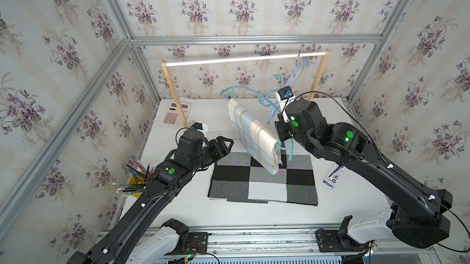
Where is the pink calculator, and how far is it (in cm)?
(172, 117), 111.7 cm
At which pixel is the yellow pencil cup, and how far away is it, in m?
(135, 177), 0.802 m
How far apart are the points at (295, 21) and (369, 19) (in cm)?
33.1
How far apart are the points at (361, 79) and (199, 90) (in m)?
0.942
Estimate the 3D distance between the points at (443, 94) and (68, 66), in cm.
128.0
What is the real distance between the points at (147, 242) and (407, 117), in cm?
106.5
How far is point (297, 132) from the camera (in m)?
0.472
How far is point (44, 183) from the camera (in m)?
0.578
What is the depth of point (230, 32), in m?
0.969
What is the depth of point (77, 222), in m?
0.682
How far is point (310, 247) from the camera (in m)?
0.745
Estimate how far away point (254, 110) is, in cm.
77.5
